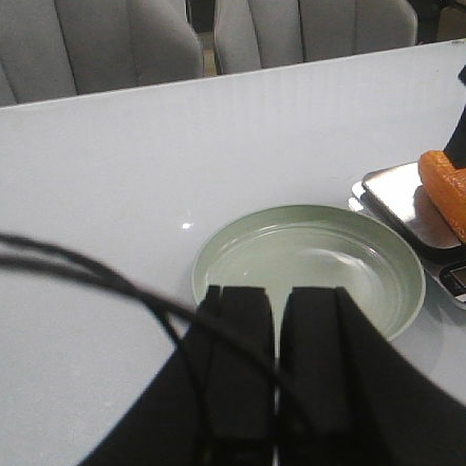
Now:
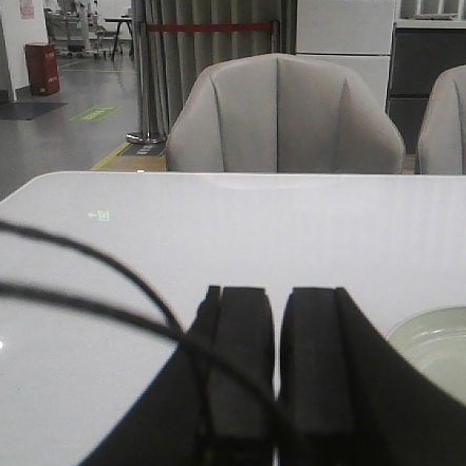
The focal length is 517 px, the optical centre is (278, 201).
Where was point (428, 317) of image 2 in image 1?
[237, 226]
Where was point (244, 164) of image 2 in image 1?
[36, 84]
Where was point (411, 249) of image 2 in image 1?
[219, 158]
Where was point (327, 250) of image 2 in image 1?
[141, 176]
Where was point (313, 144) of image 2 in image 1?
[108, 51]
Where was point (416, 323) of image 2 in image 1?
[228, 234]
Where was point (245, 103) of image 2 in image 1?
[18, 14]
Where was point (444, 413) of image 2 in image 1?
on the gripper
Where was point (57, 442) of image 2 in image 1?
out of view
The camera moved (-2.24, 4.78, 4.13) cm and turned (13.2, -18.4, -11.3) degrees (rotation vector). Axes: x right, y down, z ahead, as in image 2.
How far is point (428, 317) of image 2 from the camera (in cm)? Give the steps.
Match in image 1: (237, 226)
Lens distortion: small
With the camera's turn undone = (237, 226) rotated by (-13.2, 18.4, 11.3) degrees = (390, 359)
Shift in y = 359 - 317 = 42 px
Pixels from centre = 359 - 201 = 158 px
Depth = (focal length × move down - pixels from centre × move ahead) / shift = (517 × 4.78 - 158 × 4.13) / 42 = (2471.26 - 652.54) / 42 = 1818.72 / 42 = 43.3 cm
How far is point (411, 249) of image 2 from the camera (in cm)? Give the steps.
Match in image 1: (219, 158)
Lens distortion: small
With the camera's turn undone = (219, 158) rotated by (-13.2, 18.4, 11.3) degrees = (384, 284)
Shift in y = 284 - 249 = 35 px
Pixels from centre = 284 - 201 = 83 px
Depth = (focal length × move down - pixels from centre × move ahead) / shift = (517 × 4.78 - 83 × 4.13) / 35 = (2471.26 - 342.79) / 35 = 2128.47 / 35 = 60.8 cm
